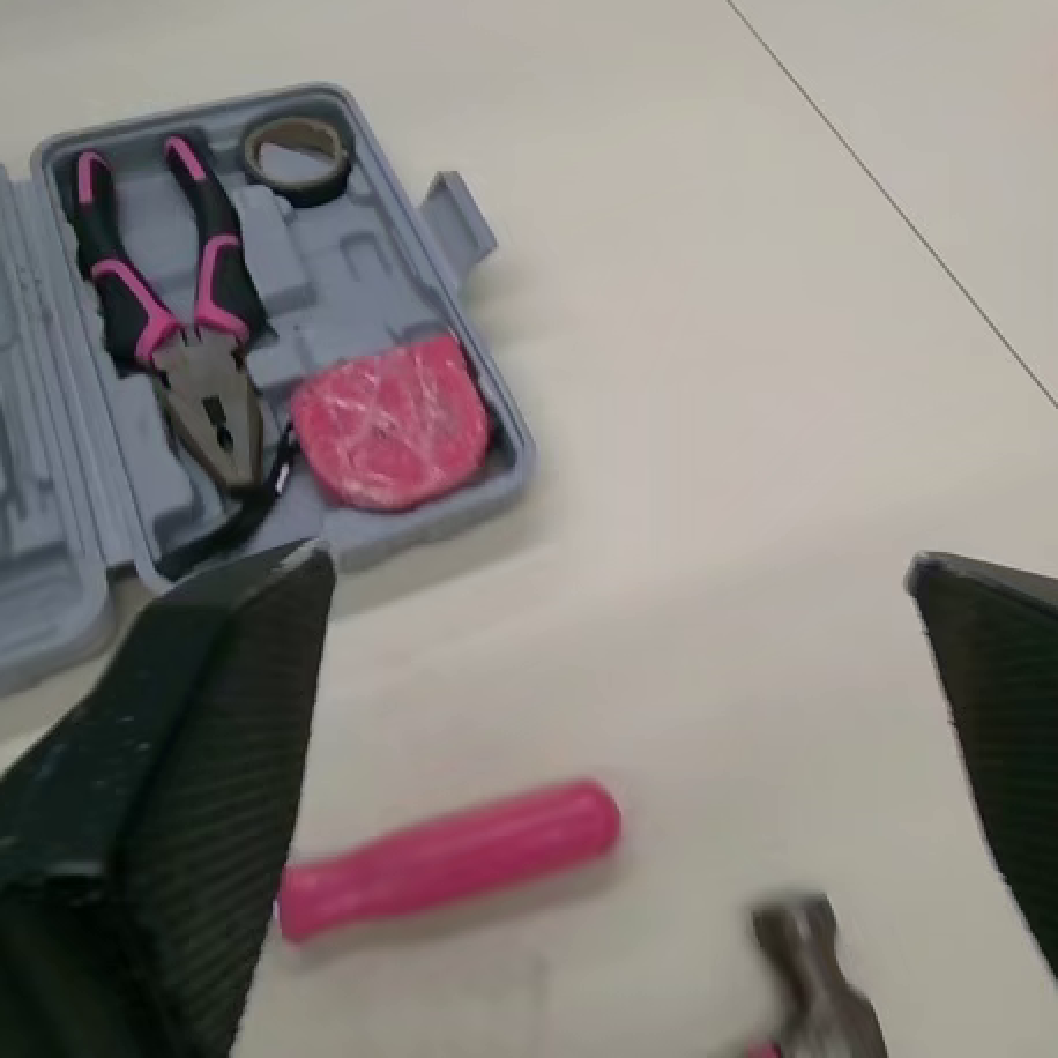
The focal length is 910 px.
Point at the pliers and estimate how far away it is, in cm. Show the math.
Location: (197, 363)
Opposite edges: (105, 339), (258, 295)
Apparent size = √((258 - 105)² + (339 - 295)²) = 159 px
Real size ≈ 5.0 cm
Depth = focal length × real size / apparent size = 910 × 5.0 / 159 = 28.6 cm
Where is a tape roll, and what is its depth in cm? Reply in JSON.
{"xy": [294, 132], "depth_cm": 35.2}
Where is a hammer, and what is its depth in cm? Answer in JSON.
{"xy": [828, 1022], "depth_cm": 21.3}
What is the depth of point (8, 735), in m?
0.24
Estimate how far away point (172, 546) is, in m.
0.26
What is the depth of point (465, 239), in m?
0.31
